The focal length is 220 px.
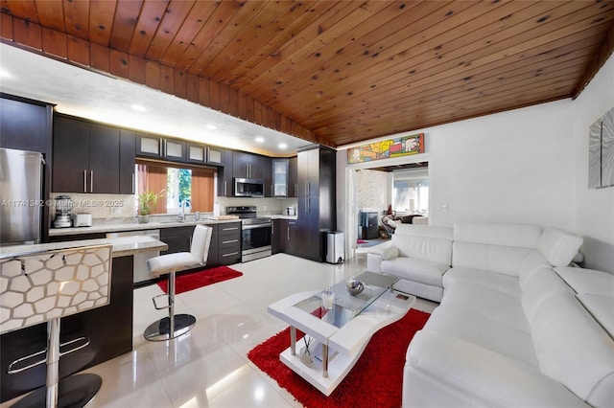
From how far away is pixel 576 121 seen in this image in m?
2.43

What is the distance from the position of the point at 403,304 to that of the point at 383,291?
0.20 m

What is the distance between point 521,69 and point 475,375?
2643 mm

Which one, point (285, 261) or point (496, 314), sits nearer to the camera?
point (496, 314)

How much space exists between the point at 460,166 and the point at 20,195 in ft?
18.1

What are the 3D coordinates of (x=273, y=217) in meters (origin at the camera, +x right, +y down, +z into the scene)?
(-0.77, 0.32, 5.00)

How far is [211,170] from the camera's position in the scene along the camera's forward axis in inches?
178

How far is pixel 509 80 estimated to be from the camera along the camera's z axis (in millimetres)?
2227

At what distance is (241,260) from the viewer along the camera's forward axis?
4352 mm

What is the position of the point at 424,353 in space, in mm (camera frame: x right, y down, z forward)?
(555, 710, 1021)

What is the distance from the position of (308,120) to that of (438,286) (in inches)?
114

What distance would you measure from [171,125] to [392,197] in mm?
7448

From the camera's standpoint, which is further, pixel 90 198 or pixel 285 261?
pixel 285 261

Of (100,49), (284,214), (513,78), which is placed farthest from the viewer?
(284,214)

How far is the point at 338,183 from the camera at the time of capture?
4832mm

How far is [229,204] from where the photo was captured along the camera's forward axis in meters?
4.77

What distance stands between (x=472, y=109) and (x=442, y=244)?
187 centimetres

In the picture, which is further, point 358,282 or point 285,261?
point 285,261

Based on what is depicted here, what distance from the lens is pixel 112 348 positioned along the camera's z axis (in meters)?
1.72

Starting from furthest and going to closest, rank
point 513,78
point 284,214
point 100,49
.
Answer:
point 284,214 > point 513,78 > point 100,49

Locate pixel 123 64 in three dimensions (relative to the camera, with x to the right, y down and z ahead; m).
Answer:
(-1.62, -1.23, 1.91)

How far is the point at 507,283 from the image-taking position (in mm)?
2104

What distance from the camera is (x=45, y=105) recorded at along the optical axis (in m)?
2.56
